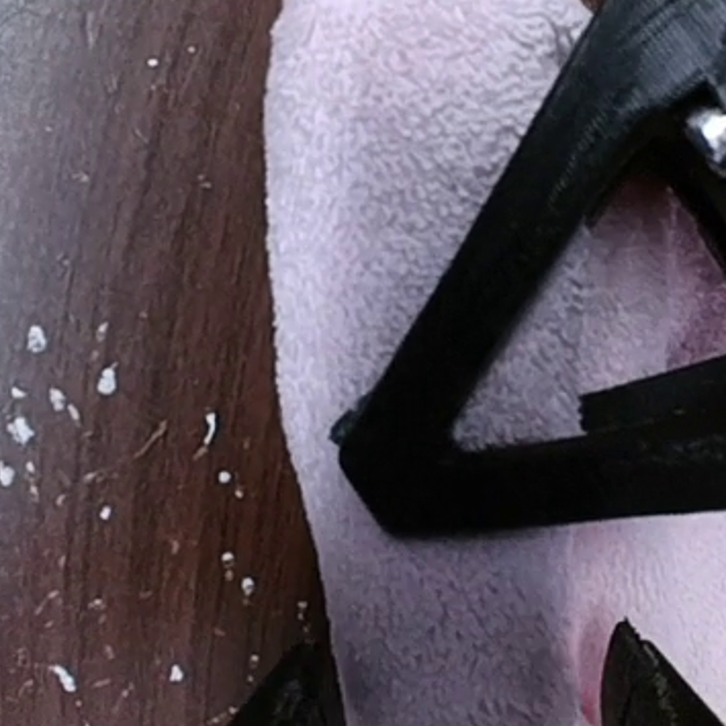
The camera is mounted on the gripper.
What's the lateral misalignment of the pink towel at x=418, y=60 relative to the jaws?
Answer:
left by 8 mm
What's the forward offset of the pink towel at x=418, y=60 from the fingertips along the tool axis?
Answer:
42 mm
